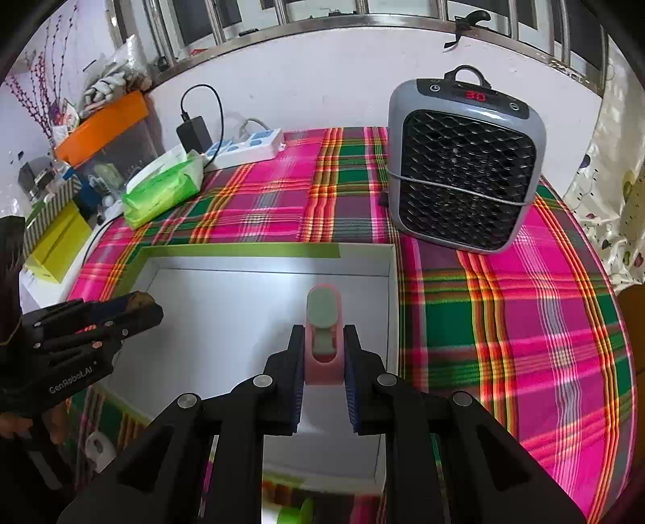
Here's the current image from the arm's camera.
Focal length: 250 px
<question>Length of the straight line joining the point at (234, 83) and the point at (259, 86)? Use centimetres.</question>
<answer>about 6 centimetres</answer>
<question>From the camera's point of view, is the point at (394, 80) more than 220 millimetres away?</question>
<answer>yes</answer>
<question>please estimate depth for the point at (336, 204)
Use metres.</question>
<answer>about 0.25 metres</answer>
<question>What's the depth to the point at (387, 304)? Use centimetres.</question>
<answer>about 17 centimetres</answer>
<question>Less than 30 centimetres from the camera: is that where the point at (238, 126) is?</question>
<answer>no</answer>
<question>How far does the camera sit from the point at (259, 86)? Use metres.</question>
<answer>about 0.37 metres</answer>
